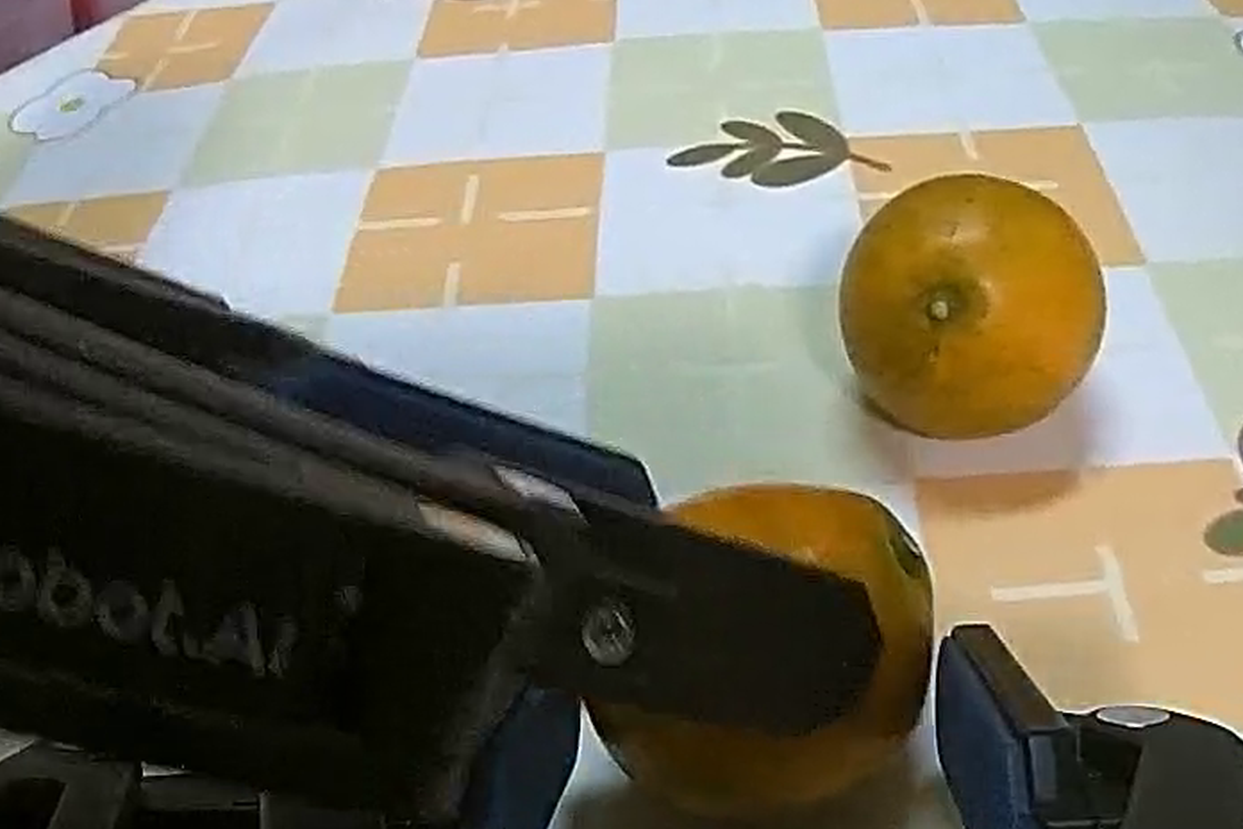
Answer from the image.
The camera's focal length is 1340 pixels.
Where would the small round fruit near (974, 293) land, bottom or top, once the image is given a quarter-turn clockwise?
Bottom
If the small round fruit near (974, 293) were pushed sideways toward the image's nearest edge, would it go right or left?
Right
